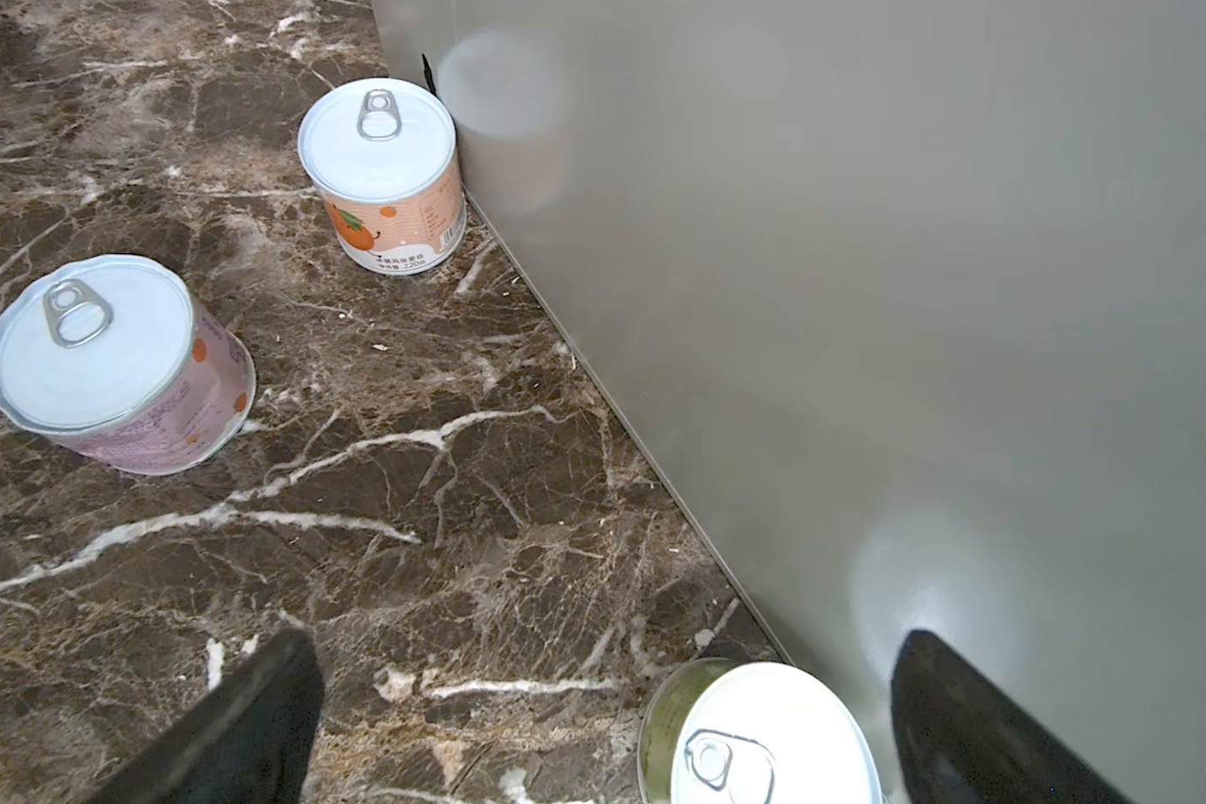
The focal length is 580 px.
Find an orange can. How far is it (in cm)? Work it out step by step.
Position in the image: (380, 176)
Edge pixels: (326, 205), (456, 143)
Span in the image = sqrt((456 - 326)^2 + (205 - 143)^2) = 144 px
Real span: about 7.0 cm
Distance from the camera = focal length * real span / span in the image = 580 * 7.0 / 144 = 28.2 cm
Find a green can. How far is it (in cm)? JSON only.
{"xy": [769, 760], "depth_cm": 20.1}
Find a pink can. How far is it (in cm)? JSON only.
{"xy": [115, 360], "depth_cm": 23.3}
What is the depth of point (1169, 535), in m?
0.096
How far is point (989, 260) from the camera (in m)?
0.099
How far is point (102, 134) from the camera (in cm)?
34.6
